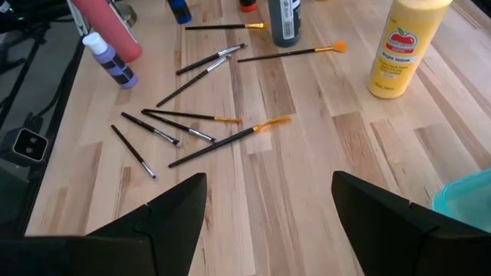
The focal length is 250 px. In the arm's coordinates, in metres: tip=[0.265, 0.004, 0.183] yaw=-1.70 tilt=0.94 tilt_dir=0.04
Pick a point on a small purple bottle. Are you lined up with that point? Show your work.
Small purple bottle: pixel (111, 57)
Going straight down, the gripper lands at: (300, 248)
Gap right in the image ≈ -0.267 m
Gap up in the image ≈ 0.279 m
Image right, in the arm's axes = (cos(yaw), sin(yaw)) = (cos(-1.70), sin(-1.70)) = (-0.129, -0.992)
Image up, in the arm's axes = (-sin(yaw), cos(yaw)) = (0.992, -0.129)
Move = gap right × image right + gap up × image up = -0.267 × (-0.129, -0.992) + 0.279 × (0.992, -0.129) = (0.311, 0.229) m
New position = tip + move = (0.265, 0.004) + (0.311, 0.229) = (0.576, 0.233) m
Length of the move = √(0.311² + 0.229²) = 0.386 m
Lined up (within 0.02 m)? 0.386 ≥ 0.02, so no
